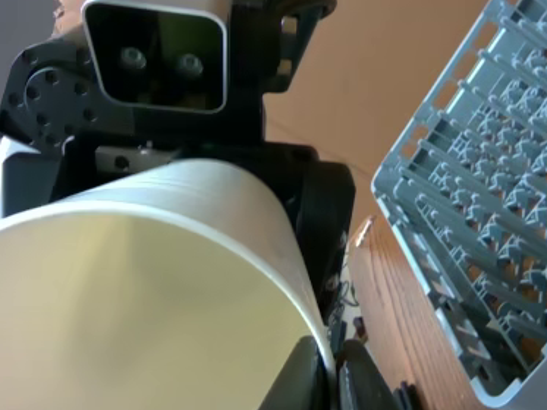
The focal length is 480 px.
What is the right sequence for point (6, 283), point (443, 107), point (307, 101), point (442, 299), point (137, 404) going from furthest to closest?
point (307, 101), point (443, 107), point (442, 299), point (137, 404), point (6, 283)

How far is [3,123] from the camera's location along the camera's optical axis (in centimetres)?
24.7

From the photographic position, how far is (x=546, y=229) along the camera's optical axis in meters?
0.496

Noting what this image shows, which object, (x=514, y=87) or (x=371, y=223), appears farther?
(x=371, y=223)

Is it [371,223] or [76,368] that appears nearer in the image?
[76,368]

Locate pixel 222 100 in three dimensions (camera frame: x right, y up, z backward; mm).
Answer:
(-18, 38, -174)

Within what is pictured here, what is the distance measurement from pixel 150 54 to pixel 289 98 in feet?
2.315

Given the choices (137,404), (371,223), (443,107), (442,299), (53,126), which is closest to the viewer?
(137,404)

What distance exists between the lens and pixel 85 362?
0.124 metres

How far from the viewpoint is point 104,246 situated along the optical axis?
0.424ft

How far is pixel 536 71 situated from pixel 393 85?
31.0 cm

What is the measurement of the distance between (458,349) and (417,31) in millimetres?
589

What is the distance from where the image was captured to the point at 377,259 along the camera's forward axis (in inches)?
34.31

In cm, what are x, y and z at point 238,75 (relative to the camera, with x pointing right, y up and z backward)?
(-1.2, 4.7, -17.4)

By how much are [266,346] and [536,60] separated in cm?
64.9

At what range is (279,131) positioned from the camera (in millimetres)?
871

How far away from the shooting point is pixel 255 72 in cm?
17.7

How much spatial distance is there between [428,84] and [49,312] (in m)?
0.840

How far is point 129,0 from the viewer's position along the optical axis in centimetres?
14.4

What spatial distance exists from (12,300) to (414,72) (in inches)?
32.85

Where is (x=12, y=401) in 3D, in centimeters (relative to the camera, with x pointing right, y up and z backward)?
(-5.5, -4.2, -10.9)

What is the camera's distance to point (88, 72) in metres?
0.222

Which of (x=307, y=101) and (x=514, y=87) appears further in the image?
(x=307, y=101)
